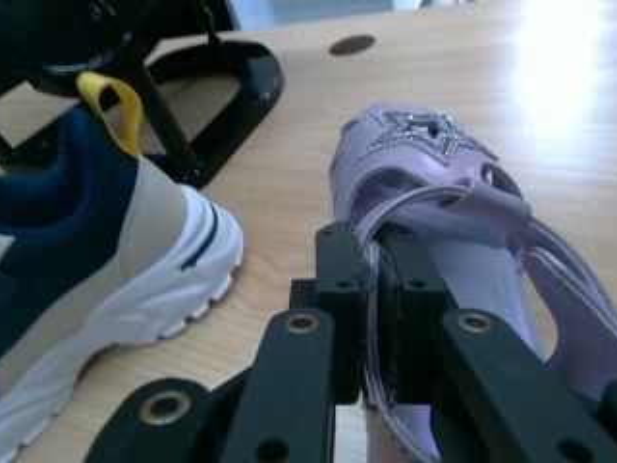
closest to lens, the spot at pixel x=103, y=354 or the spot at pixel x=411, y=103 = The spot at pixel x=103, y=354.
the spot at pixel x=521, y=168 depth (from camera) = 23.5 cm.
farther of the spot at pixel x=535, y=99 and the spot at pixel x=118, y=444 = The spot at pixel x=535, y=99.
estimated 3D distance, the spot at pixel x=521, y=168 to the spot at pixel x=184, y=164 = 22.2 cm.
nearer to lens (the spot at pixel x=184, y=164 / the spot at pixel x=477, y=371) = The spot at pixel x=477, y=371.
